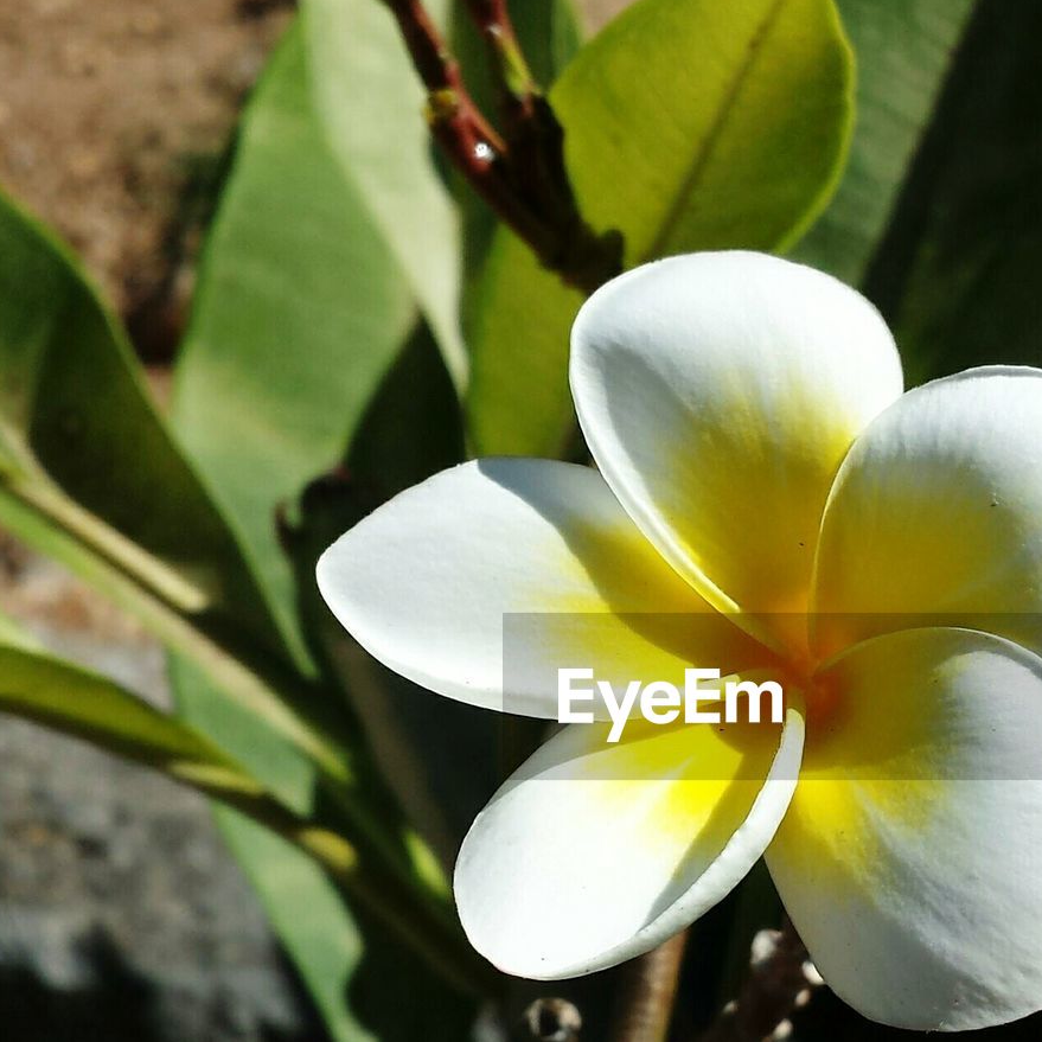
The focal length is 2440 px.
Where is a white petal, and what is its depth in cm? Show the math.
Location: (519, 587)
Edge pixels: (323, 556), (762, 657)
Apparent size = sqrt((762 - 323)**2 + (657 - 556)**2) = 450 px
Actual size ~ 3.5 cm
Depth = focal length * actual size / apparent size = 2440 * 3.5 / 450 = 19.0 cm
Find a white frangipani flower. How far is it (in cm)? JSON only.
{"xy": [823, 599], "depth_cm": 19.2}
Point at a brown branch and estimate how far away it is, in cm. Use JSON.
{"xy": [498, 159], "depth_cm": 21.7}
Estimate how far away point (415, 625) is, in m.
0.186
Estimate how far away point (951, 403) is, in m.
0.182
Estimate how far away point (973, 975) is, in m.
0.169
